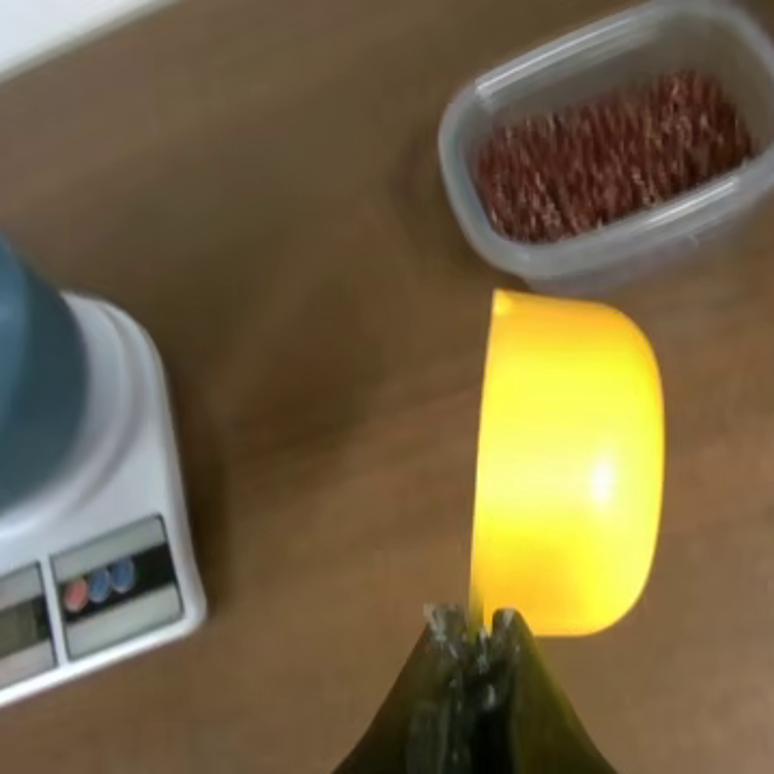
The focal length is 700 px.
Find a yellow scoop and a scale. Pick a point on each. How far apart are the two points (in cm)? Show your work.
Yellow scoop: pixel (570, 433), depth ≈ 10.2 cm
Scale: pixel (65, 590), depth ≈ 36.1 cm
Difference in the image plane ≈ 25.2 cm
Depth difference = 36.1 - 10.2 = 25.9 cm
Total distance = √(difference in the image plane² + depth difference²) = √(25.2² + 25.9²) = 36.1 cm
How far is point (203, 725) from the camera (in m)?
0.341
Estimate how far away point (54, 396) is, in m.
0.333
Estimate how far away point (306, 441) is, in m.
0.382
